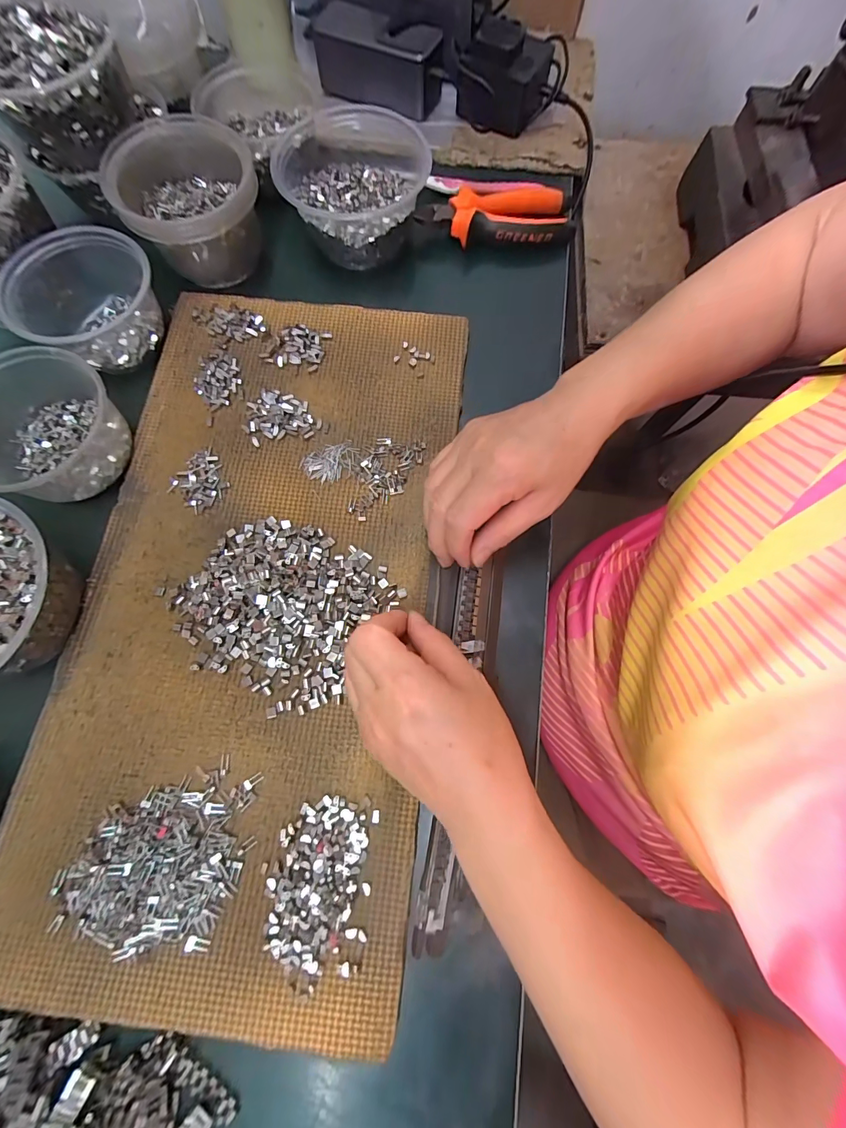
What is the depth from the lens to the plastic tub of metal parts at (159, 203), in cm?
34.8
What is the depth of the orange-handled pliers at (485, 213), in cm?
39.4
